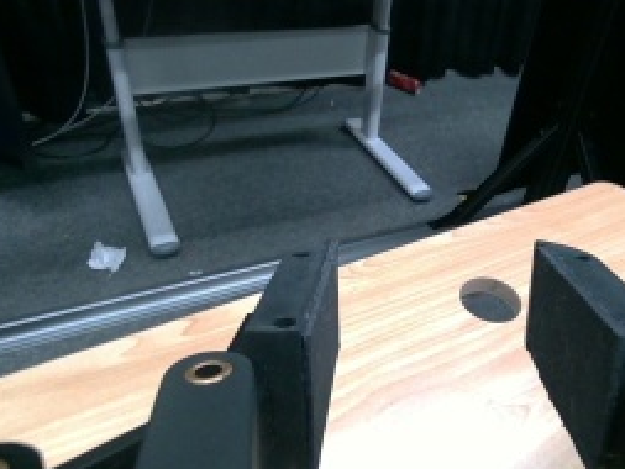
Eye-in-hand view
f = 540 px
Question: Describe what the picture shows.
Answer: Two black gripper fingers reach over a light wood tabletop, with a grey metal stand, some cables and a crumpled white scrap on the dark carpet beyond, and black drapes behind.

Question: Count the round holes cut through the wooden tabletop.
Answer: One

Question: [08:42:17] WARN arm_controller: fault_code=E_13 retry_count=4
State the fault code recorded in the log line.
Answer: E_13

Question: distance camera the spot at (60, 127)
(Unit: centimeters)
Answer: 177

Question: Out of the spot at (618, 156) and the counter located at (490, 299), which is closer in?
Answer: counter located at (490, 299)

